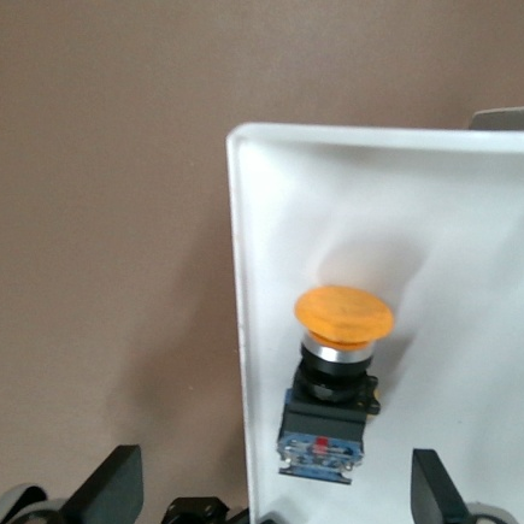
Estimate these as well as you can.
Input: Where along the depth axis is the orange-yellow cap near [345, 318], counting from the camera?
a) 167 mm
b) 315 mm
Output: a
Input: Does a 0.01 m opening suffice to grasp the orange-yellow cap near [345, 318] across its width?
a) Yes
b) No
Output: b
